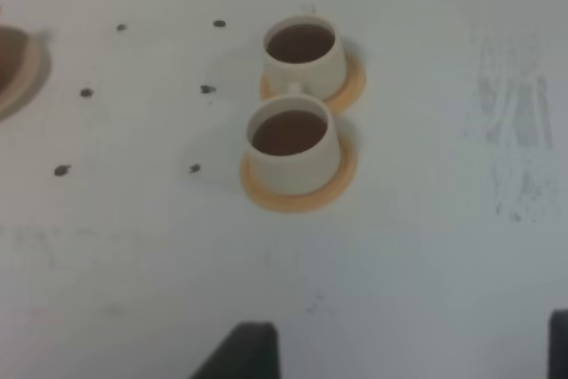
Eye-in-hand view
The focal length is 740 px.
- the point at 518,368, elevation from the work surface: 0.0 inches
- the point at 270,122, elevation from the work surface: 1.4 inches
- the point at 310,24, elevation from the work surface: 1.6 inches
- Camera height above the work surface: 13.9 inches
